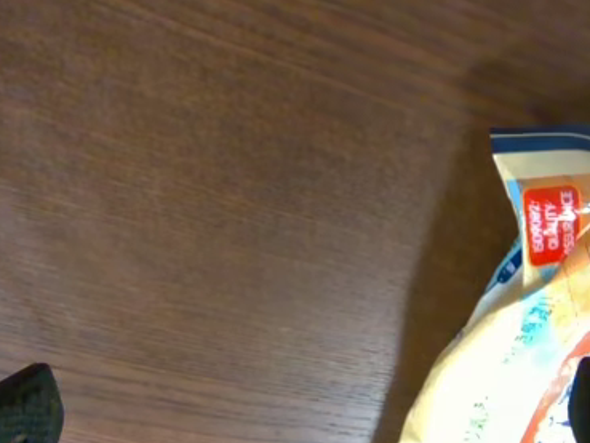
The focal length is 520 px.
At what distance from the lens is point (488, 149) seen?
0.668 ft

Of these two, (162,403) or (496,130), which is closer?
(496,130)

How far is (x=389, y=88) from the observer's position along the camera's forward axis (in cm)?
19.6

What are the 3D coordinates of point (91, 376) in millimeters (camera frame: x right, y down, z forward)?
(-87, 67, 229)

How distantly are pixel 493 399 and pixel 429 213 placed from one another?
7.5cm

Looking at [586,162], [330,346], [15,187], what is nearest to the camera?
[586,162]

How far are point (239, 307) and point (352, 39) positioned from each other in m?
0.117

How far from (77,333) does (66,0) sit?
0.131 metres

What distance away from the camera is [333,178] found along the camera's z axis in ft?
0.676

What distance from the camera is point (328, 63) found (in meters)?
0.192

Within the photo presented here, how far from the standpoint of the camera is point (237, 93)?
0.195m

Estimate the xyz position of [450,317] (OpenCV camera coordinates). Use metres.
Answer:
(0.068, 0.042, 0.226)

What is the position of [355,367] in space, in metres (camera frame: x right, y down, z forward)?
(0.027, 0.065, 0.232)

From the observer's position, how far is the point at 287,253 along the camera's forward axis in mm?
215

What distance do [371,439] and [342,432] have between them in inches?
0.57

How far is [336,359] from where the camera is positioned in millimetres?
231

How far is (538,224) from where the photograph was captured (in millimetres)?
169

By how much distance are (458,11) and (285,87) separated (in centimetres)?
7.0

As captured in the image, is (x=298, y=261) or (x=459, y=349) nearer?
(x=459, y=349)

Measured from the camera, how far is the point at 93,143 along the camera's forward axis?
0.653ft

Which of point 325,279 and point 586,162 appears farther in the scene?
point 325,279

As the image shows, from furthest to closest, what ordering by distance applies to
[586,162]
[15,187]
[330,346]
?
[330,346], [15,187], [586,162]

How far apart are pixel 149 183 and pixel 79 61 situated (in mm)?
50
